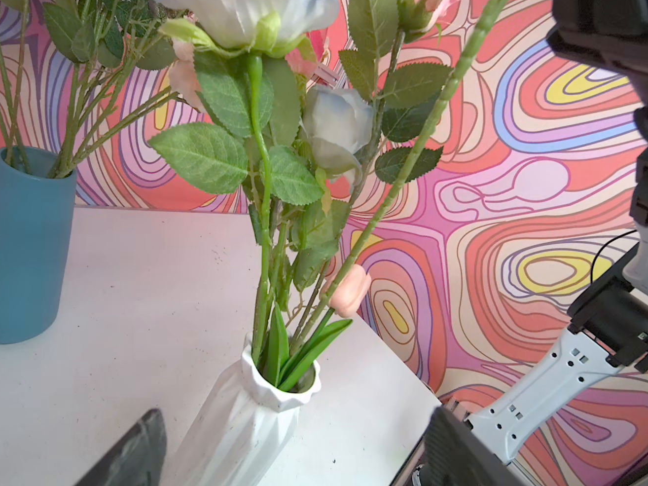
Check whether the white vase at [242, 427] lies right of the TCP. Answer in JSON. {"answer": false}
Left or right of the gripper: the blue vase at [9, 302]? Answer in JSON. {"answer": "left"}
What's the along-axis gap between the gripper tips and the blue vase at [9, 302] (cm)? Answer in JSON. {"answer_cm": 24.3}
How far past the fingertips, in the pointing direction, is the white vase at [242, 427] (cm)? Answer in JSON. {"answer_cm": 10.2}
